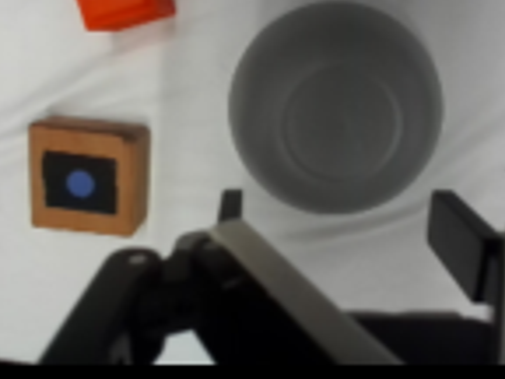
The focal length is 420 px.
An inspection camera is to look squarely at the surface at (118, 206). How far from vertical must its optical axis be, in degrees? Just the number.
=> 2
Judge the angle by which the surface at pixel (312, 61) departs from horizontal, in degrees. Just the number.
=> 20
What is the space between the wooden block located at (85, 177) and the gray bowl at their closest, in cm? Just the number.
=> 8
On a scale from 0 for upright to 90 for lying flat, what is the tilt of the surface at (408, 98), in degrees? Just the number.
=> 72
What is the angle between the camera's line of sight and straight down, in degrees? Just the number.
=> 19
